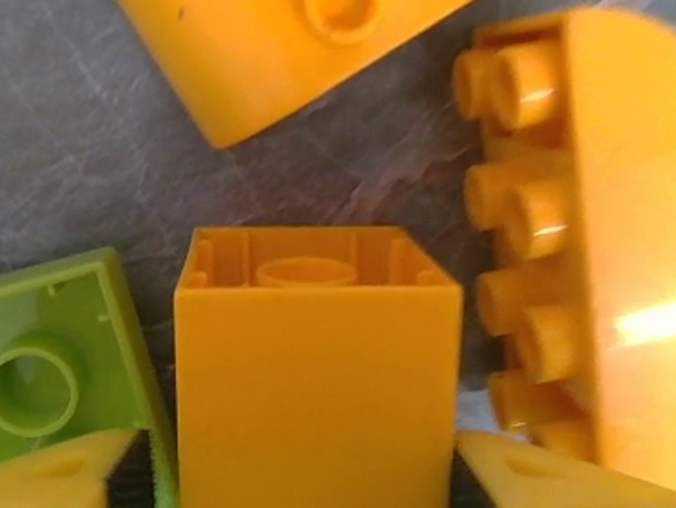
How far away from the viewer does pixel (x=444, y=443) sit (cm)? 8.0 cm
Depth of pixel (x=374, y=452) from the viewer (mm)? 78 mm
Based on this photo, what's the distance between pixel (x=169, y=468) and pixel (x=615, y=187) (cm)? 7.2 cm
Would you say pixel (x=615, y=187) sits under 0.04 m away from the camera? no
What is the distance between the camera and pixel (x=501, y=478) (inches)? 3.1 in
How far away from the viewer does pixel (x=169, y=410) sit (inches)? 4.4 in
